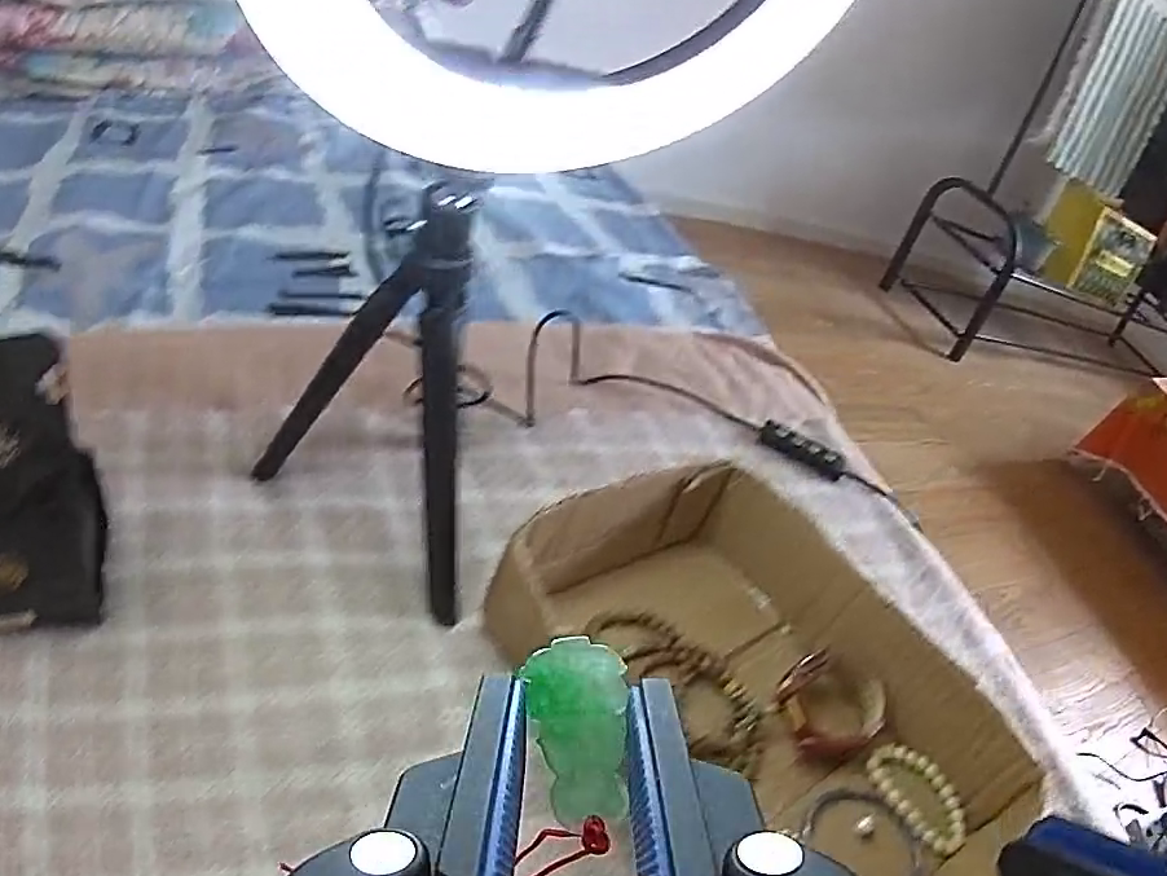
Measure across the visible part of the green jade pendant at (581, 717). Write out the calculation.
Actual size ≈ 3.0 cm
Edges: (563, 637), (604, 820)
Size in the image = √((604 - 563)² + (820 - 637)²) = 188 px
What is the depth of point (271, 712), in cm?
32.0
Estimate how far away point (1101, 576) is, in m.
1.269
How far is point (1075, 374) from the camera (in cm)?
208.7
